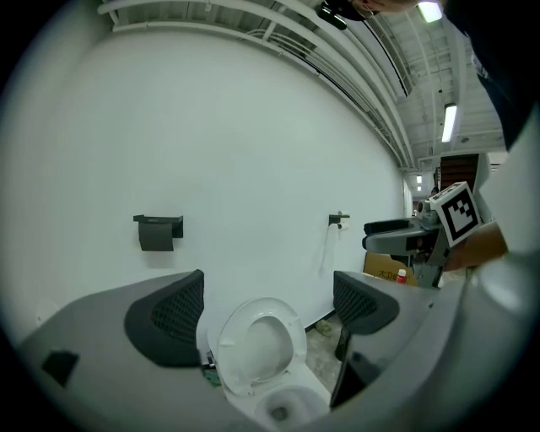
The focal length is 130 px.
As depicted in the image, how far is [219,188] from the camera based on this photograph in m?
0.562

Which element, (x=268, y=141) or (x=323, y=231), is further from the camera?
(x=323, y=231)

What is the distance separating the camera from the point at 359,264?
1.295 metres

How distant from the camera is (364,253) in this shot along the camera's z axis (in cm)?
134.1

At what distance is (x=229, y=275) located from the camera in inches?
23.41

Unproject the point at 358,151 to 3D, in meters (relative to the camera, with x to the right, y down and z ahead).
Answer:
(1.042, -0.732, 1.220)

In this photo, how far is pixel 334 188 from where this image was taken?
974mm

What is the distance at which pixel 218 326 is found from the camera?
1.820 ft

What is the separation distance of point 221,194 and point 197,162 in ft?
0.606

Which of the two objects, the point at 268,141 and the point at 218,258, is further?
the point at 268,141

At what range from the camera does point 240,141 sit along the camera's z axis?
0.595 m

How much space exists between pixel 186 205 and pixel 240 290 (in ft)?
1.688

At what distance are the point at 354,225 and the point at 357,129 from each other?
123.5 centimetres

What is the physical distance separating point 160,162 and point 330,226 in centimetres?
111.2

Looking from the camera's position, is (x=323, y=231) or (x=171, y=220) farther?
(x=323, y=231)

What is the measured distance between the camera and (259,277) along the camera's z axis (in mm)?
672

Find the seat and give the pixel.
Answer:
[257,347]

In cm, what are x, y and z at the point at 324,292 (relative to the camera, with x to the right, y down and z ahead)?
(49.2, 70.3, 97.3)
